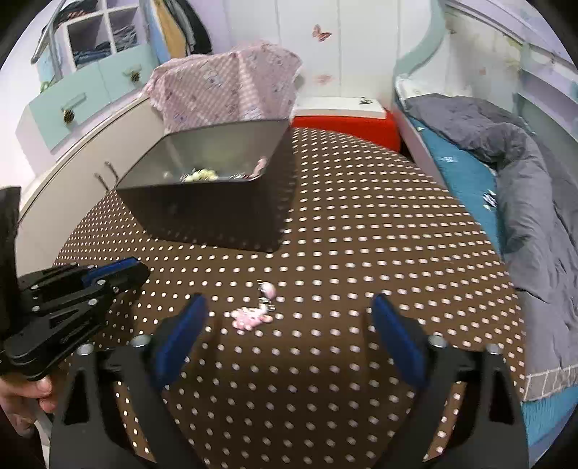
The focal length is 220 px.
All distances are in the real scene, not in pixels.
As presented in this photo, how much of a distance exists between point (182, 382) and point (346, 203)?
7.59 inches

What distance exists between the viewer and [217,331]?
0.437ft

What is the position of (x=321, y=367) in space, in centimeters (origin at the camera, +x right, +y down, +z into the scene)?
(1.9, 7.7, 11.2)

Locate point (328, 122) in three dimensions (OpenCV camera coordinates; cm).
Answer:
(23.4, -66.6, 117.8)

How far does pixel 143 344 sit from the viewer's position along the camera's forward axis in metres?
0.063

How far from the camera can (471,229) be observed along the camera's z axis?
15.9cm

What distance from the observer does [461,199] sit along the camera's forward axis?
56.4cm

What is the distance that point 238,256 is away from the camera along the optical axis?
0.563ft

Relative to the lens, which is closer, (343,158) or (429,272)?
(429,272)

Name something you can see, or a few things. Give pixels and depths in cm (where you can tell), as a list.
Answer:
- pink charm [249, 318]: 13.2 cm
- little clasp [267, 290]: 14.0 cm
- bed [506, 173]
- box [202, 213]: 14.7 cm

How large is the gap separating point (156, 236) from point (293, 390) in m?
0.180

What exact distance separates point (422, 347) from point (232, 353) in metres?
0.108

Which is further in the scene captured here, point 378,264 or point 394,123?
point 394,123

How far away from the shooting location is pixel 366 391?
0.099 metres

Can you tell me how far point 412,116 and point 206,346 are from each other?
134.4 cm

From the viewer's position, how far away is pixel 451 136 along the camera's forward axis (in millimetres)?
758

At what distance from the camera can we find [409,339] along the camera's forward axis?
7.0cm

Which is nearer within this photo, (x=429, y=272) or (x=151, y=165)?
(x=429, y=272)
